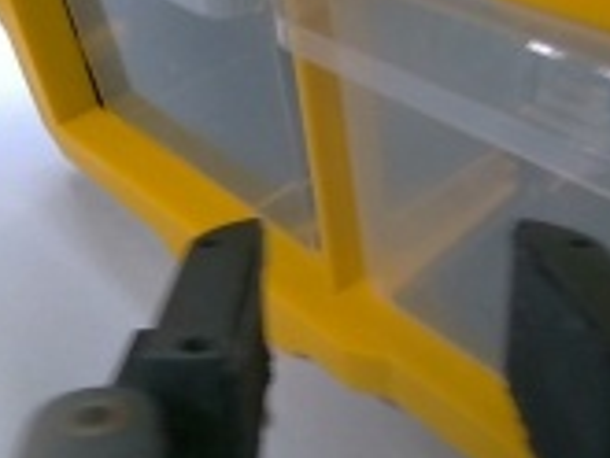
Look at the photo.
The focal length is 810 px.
Operator: In terms of distance from the camera, does the spot at pixel (600, 456) exceed the spot at pixel (260, 149)?
Robot: No
Operator: i need the depth for the spot at pixel (109, 49)
I need it in cm. Number only.
Robot: 23.2
Operator: the yellow divider or the spot at pixel (463, 223) nearer to camera
Robot: spot at pixel (463, 223)
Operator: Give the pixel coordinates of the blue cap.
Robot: Blue cap not found
